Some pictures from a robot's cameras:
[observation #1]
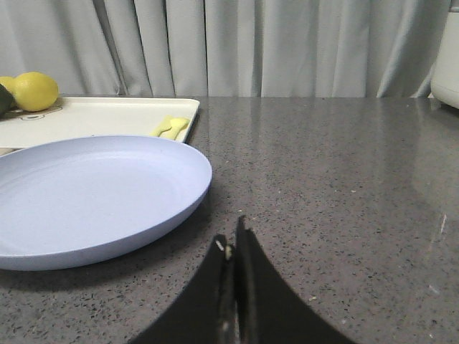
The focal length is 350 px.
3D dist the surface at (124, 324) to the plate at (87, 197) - 171 mm
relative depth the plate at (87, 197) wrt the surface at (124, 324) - 140 mm
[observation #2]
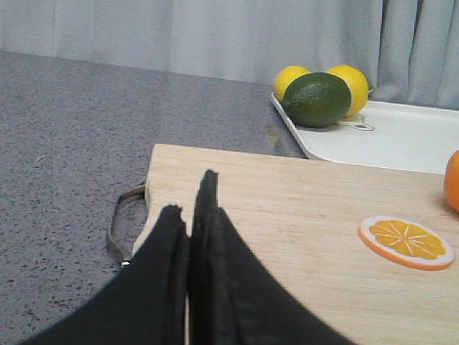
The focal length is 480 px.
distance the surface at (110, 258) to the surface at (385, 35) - 634 mm
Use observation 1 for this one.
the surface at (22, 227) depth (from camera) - 297 mm
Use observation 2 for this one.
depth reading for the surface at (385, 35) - 761 mm
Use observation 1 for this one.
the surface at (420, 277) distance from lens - 240 mm
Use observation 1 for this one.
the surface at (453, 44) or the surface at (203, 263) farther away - The surface at (453, 44)
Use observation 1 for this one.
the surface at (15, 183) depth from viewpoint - 359 mm
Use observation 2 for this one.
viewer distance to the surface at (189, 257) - 111 mm
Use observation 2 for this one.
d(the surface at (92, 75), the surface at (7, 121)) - 234 mm
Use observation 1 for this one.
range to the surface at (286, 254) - 262 mm
